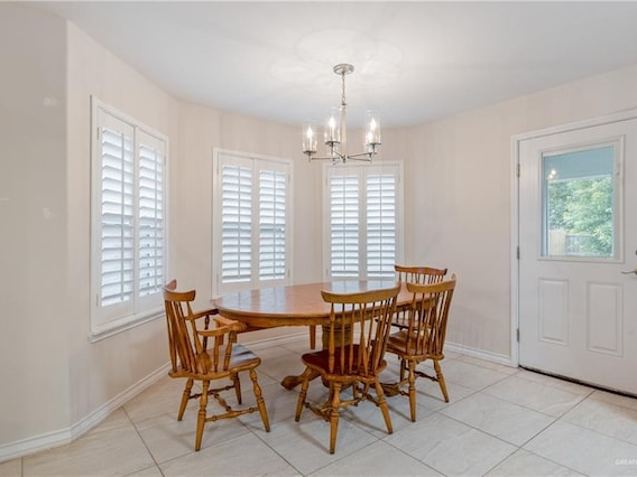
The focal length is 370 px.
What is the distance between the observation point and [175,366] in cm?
216

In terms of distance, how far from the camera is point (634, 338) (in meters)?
2.63

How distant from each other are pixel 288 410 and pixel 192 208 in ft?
6.53

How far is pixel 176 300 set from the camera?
6.56ft

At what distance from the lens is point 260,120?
3.87m

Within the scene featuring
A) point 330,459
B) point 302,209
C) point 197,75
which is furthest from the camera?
point 302,209

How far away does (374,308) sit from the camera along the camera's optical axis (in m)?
2.10

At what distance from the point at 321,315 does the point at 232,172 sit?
2.14 meters

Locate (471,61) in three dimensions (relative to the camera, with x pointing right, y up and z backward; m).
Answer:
(1.06, 1.24, -2.56)

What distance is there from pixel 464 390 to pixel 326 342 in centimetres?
114

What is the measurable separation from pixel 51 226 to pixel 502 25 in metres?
2.81

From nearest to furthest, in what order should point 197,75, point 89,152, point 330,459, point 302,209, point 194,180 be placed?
point 330,459 < point 89,152 < point 197,75 < point 194,180 < point 302,209

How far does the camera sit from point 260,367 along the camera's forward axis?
3.34 meters

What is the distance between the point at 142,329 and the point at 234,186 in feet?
5.18

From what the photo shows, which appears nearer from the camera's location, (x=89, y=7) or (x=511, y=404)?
(x=89, y=7)

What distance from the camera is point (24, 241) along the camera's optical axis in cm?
199

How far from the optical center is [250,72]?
2747 millimetres

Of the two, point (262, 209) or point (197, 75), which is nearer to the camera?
point (197, 75)

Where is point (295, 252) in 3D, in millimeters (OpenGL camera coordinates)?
(-257, -157, -4107)

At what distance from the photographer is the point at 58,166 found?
6.83 ft

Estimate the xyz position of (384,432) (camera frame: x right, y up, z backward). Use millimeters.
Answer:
(393, -1166, -2209)

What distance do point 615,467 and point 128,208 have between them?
10.8 ft

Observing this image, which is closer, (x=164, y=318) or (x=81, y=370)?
(x=81, y=370)
